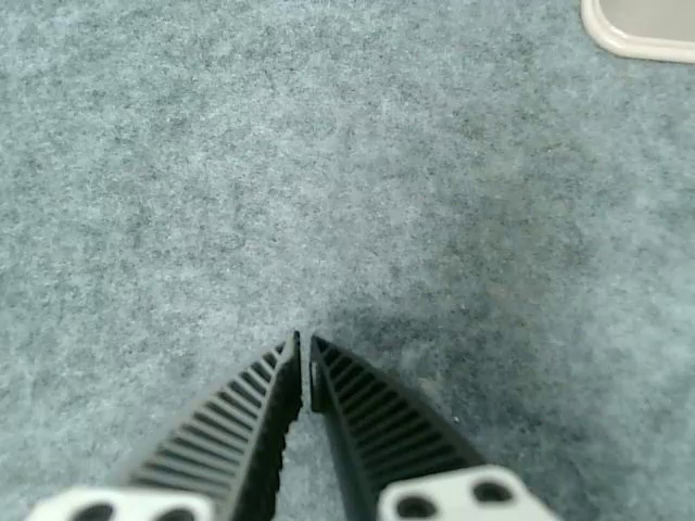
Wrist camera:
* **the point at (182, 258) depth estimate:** 16.6 centimetres
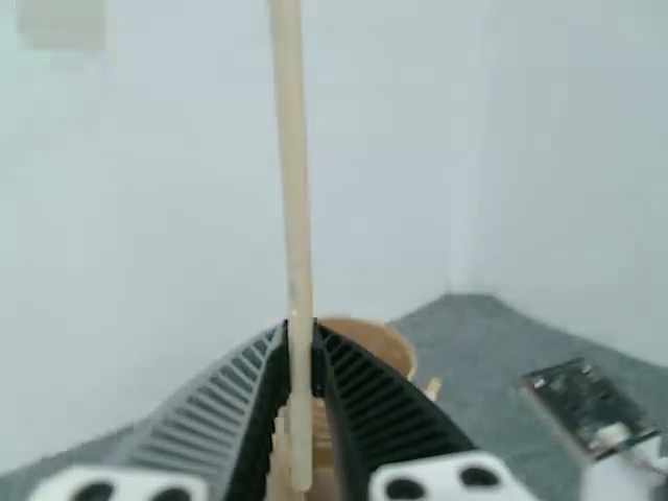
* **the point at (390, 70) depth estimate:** 51.9 centimetres
